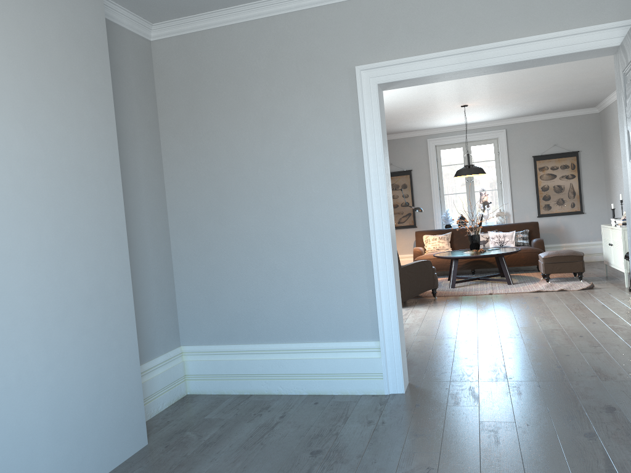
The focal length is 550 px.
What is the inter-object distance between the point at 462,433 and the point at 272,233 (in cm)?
180

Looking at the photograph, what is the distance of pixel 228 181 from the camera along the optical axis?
395 centimetres

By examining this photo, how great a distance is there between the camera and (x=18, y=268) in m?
2.39

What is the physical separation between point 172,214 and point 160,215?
0.35 feet

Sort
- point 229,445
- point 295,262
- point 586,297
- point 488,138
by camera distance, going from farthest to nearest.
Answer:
point 488,138 > point 586,297 > point 295,262 > point 229,445

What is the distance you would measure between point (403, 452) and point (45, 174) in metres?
2.22

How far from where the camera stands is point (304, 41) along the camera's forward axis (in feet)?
12.3

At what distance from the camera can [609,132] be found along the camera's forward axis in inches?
360

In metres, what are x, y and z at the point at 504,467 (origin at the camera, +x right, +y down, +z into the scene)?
(0.87, 1.08, 2.51)

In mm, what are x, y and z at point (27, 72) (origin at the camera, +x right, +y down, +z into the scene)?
(-1335, -745, 2533)

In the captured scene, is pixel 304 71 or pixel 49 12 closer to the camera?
pixel 49 12

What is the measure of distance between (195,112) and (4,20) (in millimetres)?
1651

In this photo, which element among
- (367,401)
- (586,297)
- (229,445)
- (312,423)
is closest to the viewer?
(229,445)

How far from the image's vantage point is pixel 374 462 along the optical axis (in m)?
2.68

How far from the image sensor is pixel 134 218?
3.70 meters

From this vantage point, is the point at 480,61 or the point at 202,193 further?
the point at 202,193

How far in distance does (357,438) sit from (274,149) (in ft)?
6.49

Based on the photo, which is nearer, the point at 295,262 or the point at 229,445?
the point at 229,445

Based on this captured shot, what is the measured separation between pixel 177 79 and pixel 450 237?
688 centimetres

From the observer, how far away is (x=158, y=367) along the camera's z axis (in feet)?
12.5

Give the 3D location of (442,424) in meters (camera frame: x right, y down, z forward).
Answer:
(0.71, 1.08, 3.07)

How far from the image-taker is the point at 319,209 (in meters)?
3.77

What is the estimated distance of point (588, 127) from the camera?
9794 mm
